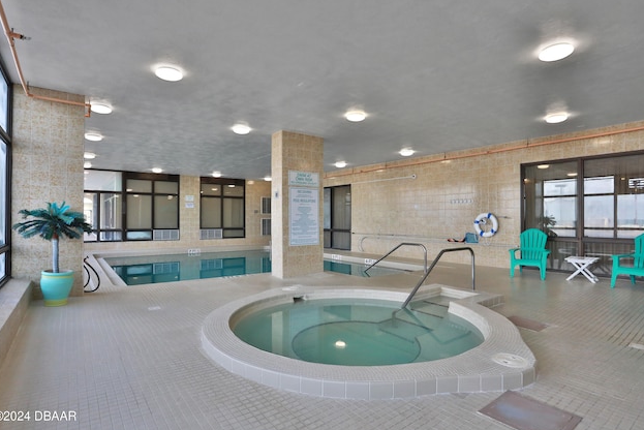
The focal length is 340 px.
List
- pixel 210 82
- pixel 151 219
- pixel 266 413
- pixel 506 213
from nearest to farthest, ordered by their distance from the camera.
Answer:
pixel 266 413
pixel 210 82
pixel 506 213
pixel 151 219

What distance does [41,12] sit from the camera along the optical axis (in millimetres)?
2655

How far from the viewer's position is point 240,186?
1403 cm

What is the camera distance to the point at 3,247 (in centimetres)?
371

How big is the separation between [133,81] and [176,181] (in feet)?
30.2

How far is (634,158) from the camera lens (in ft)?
18.6

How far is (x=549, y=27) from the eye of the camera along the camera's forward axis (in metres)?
2.79

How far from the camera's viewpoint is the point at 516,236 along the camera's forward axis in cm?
703

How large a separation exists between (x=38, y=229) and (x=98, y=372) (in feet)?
8.06

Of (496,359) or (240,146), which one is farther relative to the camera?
(240,146)

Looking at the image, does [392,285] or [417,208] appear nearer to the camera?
[392,285]

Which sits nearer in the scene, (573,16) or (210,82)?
(573,16)

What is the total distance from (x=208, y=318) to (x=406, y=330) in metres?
2.11

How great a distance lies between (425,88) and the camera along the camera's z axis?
163 inches

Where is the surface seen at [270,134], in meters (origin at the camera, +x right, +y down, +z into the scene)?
(-0.97, -1.51, 6.47)

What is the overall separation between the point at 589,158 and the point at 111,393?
758 cm

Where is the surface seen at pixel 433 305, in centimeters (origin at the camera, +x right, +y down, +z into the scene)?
(149, 121, 457)

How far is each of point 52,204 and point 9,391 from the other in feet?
8.60

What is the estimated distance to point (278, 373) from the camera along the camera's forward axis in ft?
7.11

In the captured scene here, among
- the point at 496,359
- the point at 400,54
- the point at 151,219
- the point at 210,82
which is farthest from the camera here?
the point at 151,219

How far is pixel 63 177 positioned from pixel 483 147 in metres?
7.56

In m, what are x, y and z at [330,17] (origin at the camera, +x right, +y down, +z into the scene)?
(0.07, -1.56, 2.70)

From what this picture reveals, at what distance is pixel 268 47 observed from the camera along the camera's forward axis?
3.18m
